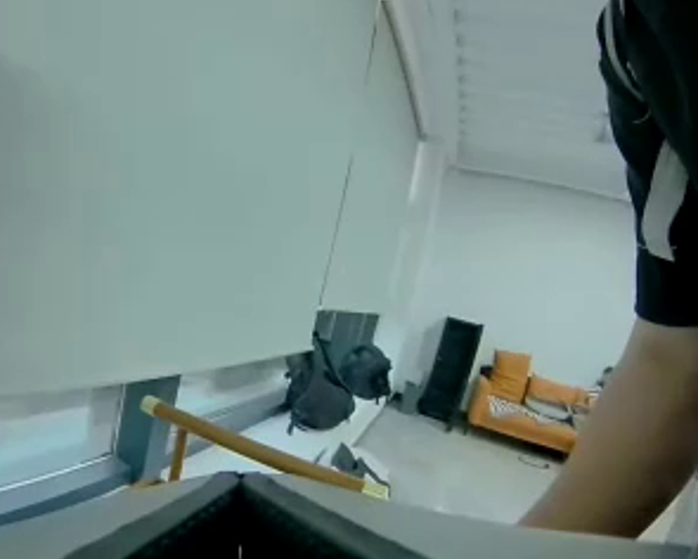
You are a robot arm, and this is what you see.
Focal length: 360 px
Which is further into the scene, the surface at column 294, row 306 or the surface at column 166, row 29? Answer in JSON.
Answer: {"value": "surface at column 294, row 306"}
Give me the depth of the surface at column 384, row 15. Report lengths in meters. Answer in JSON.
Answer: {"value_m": 1.82}
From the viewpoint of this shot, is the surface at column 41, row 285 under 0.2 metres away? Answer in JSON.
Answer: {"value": false}
